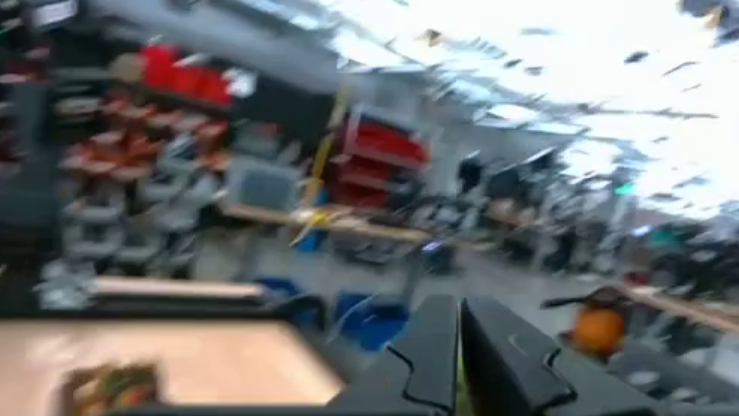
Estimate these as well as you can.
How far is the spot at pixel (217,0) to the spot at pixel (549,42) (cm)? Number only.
289
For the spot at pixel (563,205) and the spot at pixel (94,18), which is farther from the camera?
spot at pixel (563,205)
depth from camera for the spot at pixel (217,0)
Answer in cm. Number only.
428
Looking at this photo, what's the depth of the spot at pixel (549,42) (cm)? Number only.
417
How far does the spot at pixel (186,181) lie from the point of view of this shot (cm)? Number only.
213
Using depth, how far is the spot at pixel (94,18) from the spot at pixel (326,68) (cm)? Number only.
404
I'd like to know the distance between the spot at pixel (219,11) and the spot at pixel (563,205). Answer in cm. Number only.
373
